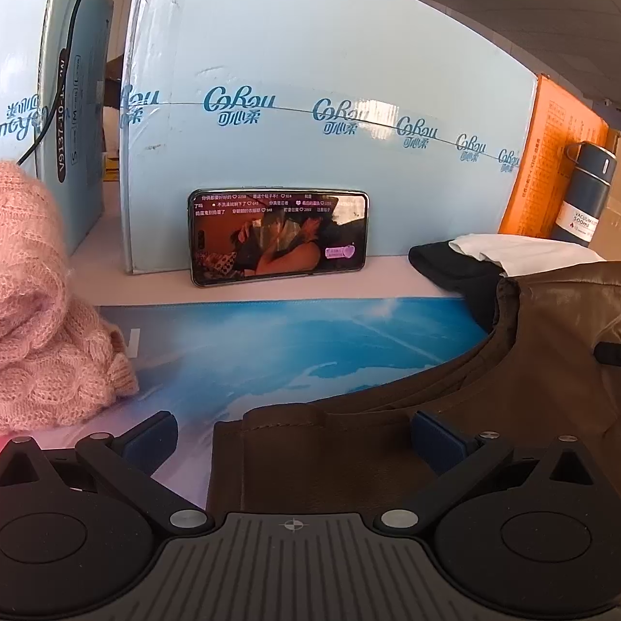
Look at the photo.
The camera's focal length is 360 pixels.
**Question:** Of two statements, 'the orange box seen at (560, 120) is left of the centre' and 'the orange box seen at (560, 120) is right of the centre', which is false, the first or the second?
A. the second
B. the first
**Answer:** B. the first

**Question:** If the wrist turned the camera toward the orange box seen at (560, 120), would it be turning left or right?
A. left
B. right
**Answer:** B. right

